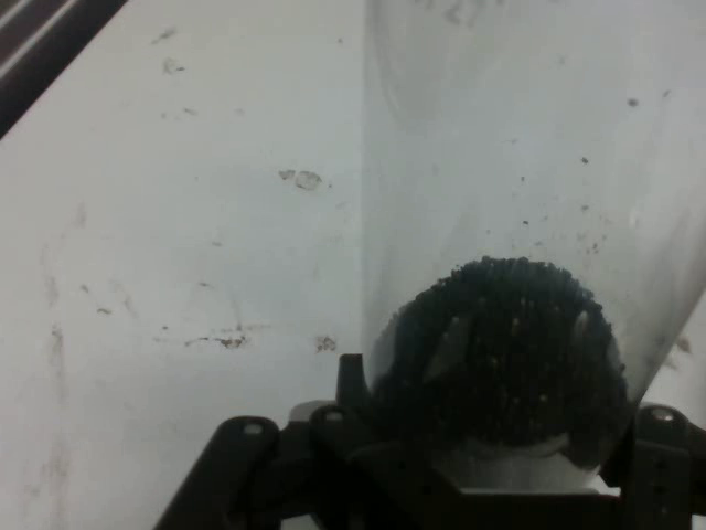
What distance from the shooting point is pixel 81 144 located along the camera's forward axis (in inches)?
12.98

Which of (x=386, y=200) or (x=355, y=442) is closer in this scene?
(x=355, y=442)

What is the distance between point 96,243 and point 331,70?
6.54 inches

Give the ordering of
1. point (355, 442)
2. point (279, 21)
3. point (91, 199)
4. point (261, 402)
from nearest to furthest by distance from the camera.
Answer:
1. point (355, 442)
2. point (261, 402)
3. point (91, 199)
4. point (279, 21)

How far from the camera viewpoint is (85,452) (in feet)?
0.725

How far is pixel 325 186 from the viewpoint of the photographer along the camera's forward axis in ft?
1.017

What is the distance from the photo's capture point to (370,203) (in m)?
0.307

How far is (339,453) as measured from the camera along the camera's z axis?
11.8 centimetres

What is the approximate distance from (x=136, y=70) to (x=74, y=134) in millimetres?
61

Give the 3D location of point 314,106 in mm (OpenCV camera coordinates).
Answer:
(-20, -83, 352)

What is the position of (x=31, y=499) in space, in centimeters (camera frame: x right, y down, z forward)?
(-10.1, 7.4, 21.0)

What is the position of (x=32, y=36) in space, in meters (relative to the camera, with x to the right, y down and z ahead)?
(-0.236, -0.168, 0.496)

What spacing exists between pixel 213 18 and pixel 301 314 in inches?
9.41

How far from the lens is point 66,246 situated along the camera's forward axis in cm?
28.3

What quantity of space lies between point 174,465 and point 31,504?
4.4 centimetres

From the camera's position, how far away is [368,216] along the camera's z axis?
0.301 metres

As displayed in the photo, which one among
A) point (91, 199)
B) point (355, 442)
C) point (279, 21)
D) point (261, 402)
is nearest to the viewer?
point (355, 442)

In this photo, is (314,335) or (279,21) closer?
(314,335)

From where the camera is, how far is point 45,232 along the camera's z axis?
0.289 m

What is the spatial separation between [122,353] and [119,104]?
0.162 m

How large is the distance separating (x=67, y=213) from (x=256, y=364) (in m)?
0.120

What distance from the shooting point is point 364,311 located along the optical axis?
10.32 inches
